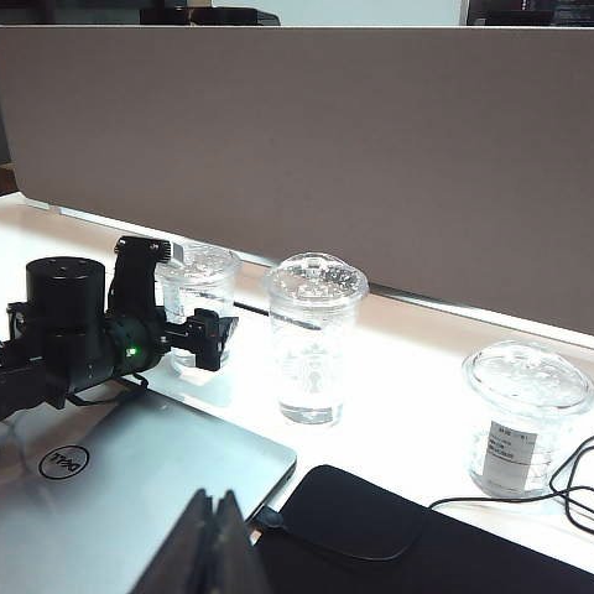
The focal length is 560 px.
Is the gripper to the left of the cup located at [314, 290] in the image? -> Yep
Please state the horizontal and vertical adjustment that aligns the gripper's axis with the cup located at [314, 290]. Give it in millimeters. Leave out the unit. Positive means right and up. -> 40, -168
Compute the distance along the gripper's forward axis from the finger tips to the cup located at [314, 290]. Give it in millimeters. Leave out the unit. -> 355
